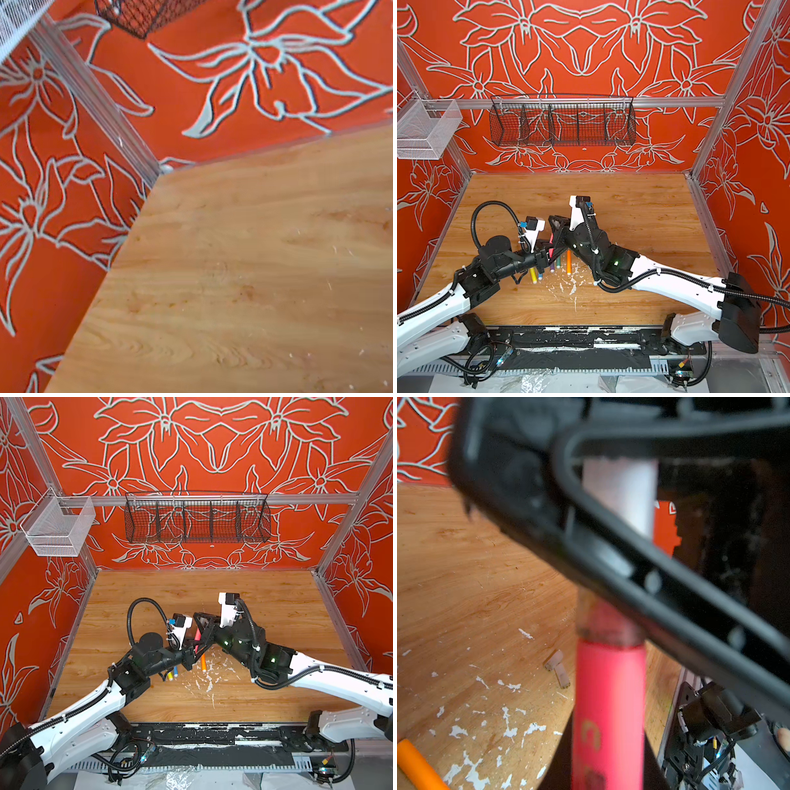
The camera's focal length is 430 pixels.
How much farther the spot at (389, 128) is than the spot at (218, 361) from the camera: 0.11 m.
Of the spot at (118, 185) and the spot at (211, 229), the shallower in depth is the spot at (211, 229).
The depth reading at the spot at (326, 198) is 0.57 m.
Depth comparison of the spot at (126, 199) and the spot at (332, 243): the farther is the spot at (126, 199).
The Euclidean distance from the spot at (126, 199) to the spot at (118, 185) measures 0.03 m.
